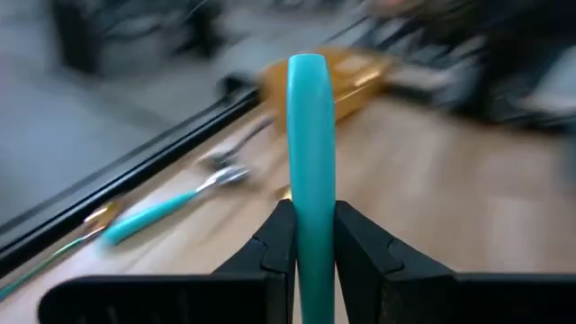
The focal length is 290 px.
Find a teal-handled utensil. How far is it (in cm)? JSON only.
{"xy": [310, 127], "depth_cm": 9.3}
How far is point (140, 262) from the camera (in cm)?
29.3
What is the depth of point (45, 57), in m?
2.906
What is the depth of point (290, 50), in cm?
357.1
